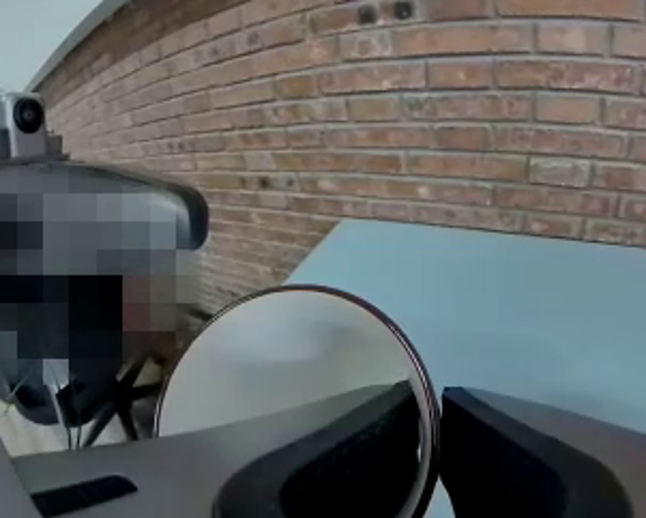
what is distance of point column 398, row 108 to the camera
58.0 cm

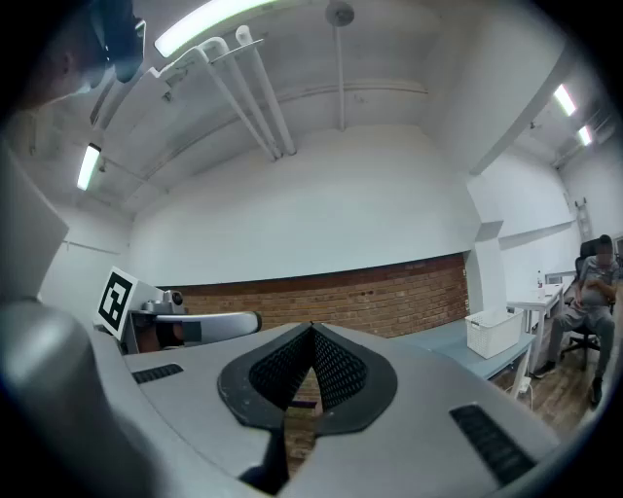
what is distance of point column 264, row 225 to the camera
137.9 cm

